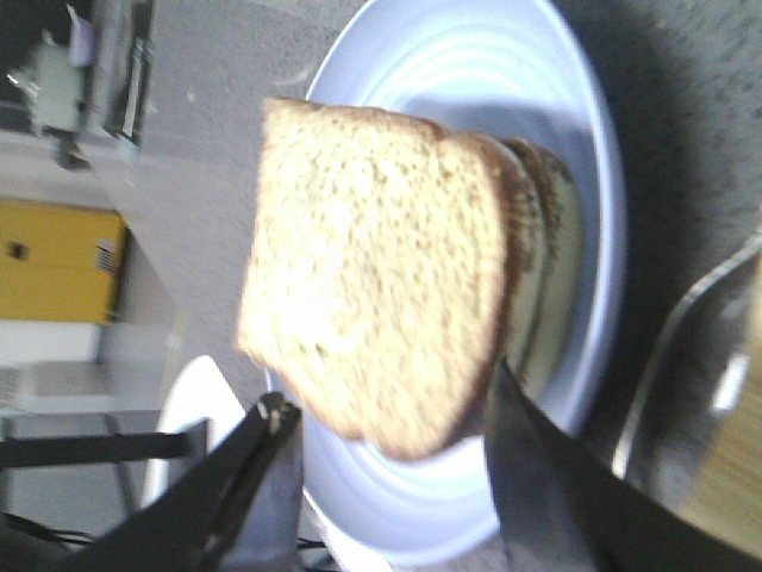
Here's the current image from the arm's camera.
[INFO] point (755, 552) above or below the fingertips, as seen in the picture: below
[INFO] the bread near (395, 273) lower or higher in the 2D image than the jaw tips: higher
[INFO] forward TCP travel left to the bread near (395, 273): 2.6 in
